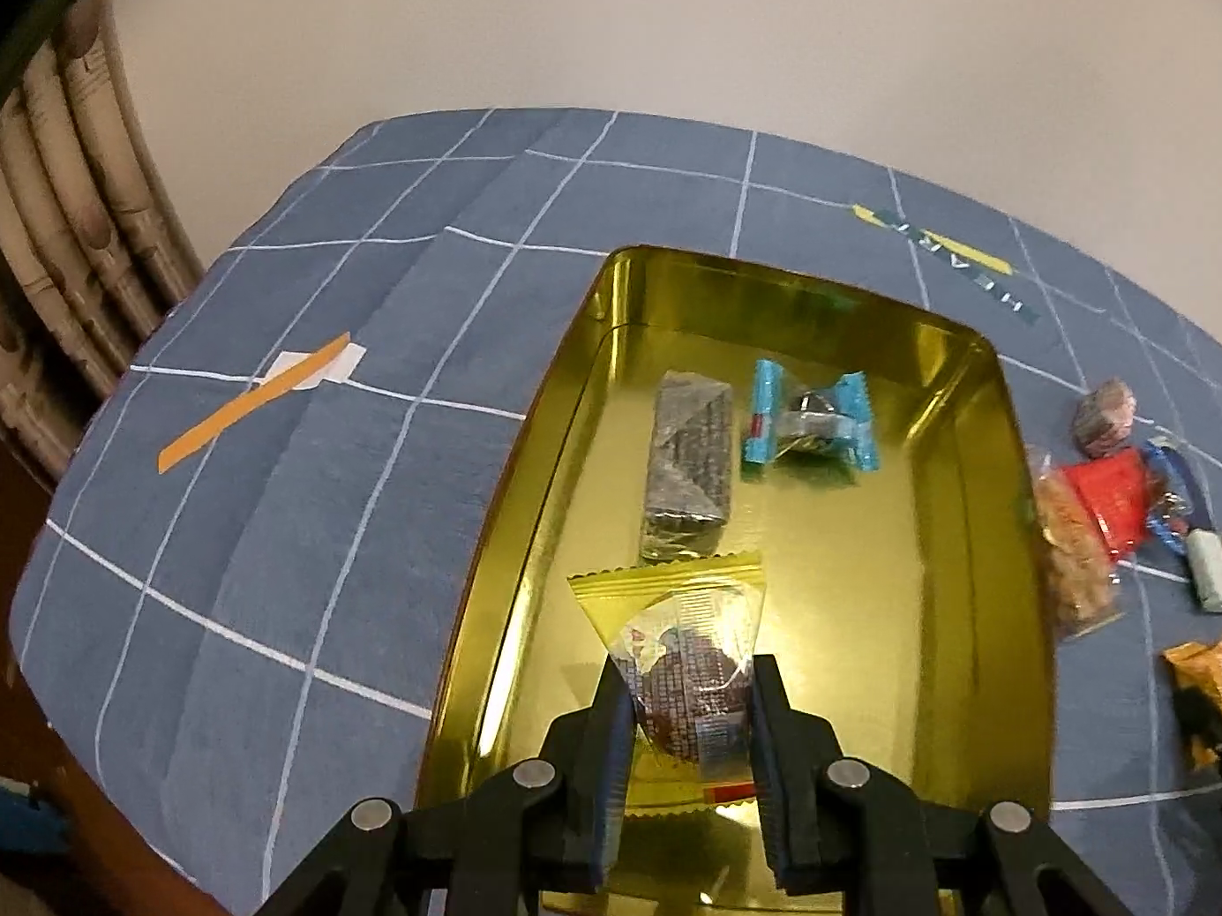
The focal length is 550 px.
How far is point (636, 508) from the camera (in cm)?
20.4
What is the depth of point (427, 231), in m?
0.279
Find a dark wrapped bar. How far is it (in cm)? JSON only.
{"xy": [688, 461], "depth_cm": 17.4}
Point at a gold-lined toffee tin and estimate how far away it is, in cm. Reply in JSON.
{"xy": [978, 639], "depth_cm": 19.1}
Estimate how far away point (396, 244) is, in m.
0.271
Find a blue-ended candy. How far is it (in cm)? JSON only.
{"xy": [810, 422], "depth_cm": 20.5}
